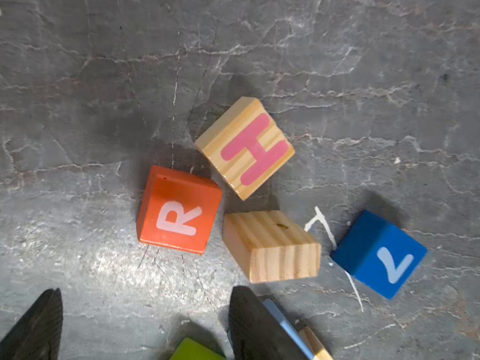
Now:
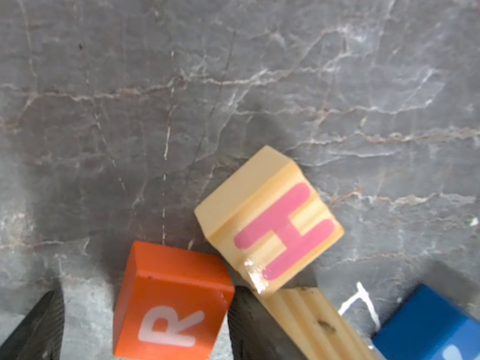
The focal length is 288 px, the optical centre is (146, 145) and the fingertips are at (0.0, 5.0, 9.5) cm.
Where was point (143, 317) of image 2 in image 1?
[160, 209]
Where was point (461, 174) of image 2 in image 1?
[382, 123]
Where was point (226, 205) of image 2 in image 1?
[215, 131]
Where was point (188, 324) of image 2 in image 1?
[190, 216]
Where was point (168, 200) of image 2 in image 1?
[176, 135]
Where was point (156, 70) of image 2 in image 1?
[168, 43]
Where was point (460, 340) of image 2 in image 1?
[389, 243]
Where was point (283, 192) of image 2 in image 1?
[252, 119]
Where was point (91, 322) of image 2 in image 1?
[120, 228]
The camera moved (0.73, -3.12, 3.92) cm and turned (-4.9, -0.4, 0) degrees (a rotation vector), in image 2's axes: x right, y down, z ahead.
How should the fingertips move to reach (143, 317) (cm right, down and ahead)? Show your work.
In image 1: (160, 209)
Lens distortion: small
Corrected for the turn = (160, 209) rotated by (4.9, 0.4, 0) degrees = (162, 184)
Parallax in y = 184 - 317 = -133 px
Pixels from centre = 184 - 145 = 39 px
Depth = (focal length * move down - pixels from centre * move ahead) / parallax = (288 * (-3.12) - 39 * 3.92) / (-133) = (-898.56 - 152.88) / (-133) = -1051.44 / (-133) = 7.9 cm
Right of the camera ~ -0.1 cm
Down from the camera ~ 4.4 cm
From the fingertips = (right, down, depth) - fingertips = (-0.1, 4.4, 7.9) - (0.0, 5.0, 9.5) = (-0.1, -0.6, -1.6) cm
Would the fingertips close on that exact spot? maybe
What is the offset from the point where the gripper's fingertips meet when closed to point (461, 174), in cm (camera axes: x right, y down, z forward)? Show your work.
In image 1: (382, 123)
Lens distortion: small
Corrected for the turn = (382, 123) rotated by (4.9, 0.4, 0) degrees = (388, 98)
Parallax in y = 98 - 174 = -76 px
Pixels from centre = 98 - 145 = -47 px
Depth = (focal length * move down - pixels from centre * move ahead) / parallax = (288 * (-3.12) - (-47) * 3.92) / (-76) = (-898.56 - (-184.24)) / (-76) = -714.32 / (-76) = 9.4 cm
Right of the camera = (x - centre x) * depth / focal length = (461 - 146) * 9.4 / 288 = 10.3 cm
Down from the camera = (y - centre y) * depth / focal length = (174 - 145) * 9.4 / 288 = 0.9 cm
From the fingertips = (right, down, depth) - fingertips = (10.3, 0.9, 9.4) - (0.0, 5.0, 9.5) = (10.3, -4.1, -0.1) cm
Would the fingertips close on that exact spot? no
